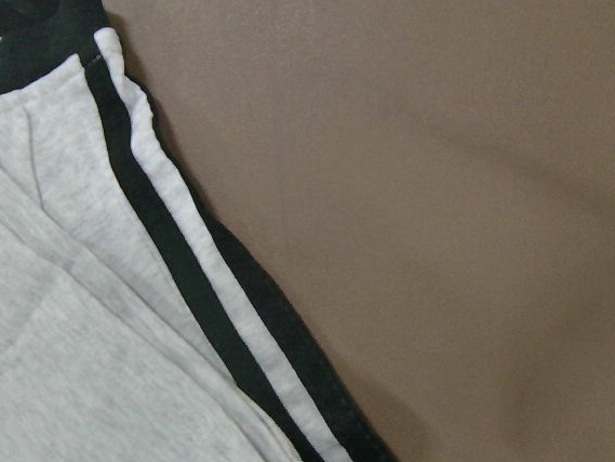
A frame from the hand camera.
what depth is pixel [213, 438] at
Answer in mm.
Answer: ~177 millimetres
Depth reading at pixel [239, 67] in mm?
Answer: ~187 millimetres
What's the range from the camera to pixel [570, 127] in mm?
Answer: ~161 millimetres
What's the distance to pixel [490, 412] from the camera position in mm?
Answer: ~163 millimetres
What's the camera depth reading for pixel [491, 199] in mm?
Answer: ~165 millimetres
